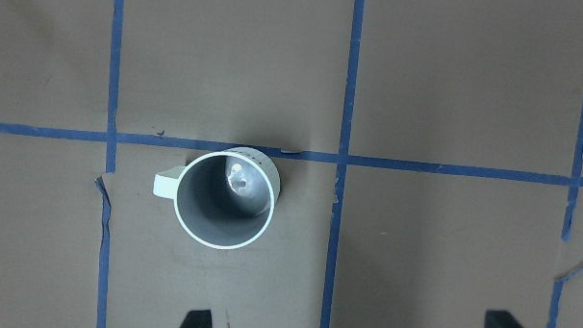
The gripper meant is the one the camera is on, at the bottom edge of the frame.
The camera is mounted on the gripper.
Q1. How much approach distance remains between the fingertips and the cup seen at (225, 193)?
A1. ~30.5 cm.

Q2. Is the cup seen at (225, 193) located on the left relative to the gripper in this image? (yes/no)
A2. Yes.

